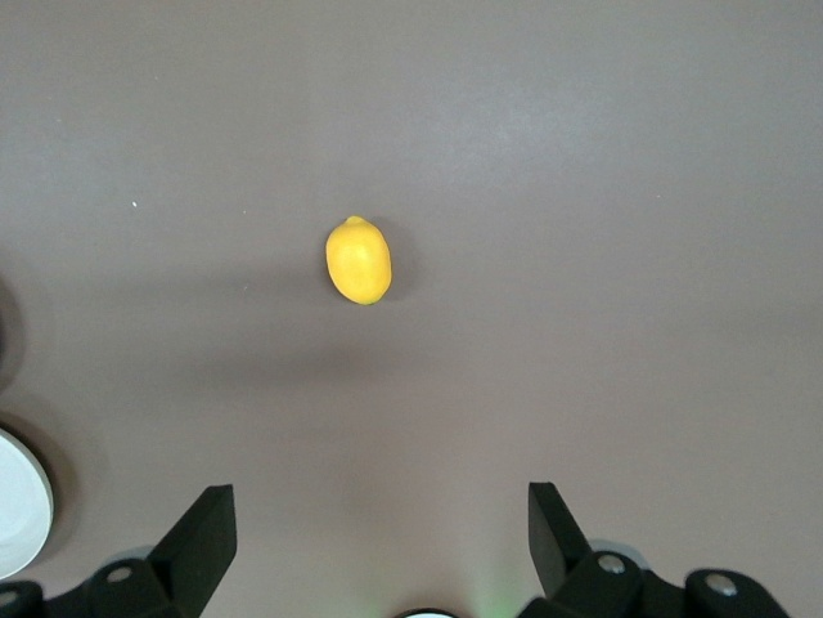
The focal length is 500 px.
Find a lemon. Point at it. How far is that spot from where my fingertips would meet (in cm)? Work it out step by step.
Where the fingertips would meet: at (381, 492), depth ≈ 16.4 cm
Lemon: at (358, 258), depth ≈ 48.7 cm
Ahead = object depth − fingertip depth = 48.7 − 16.4 = 32.3 cm
Right of the fingertips ≈ -4.4 cm
Down from the fingertips ≈ -11.1 cm
Straight-line distance = √(ahead² + right² + down²) = √(32.3² + (-4.4)² + (-11.1)²) = 34.4 cm
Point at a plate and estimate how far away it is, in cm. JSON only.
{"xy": [27, 501], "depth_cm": 59.0}
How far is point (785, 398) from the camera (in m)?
0.581
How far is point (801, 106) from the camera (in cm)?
50.4
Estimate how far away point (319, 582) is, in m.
0.644
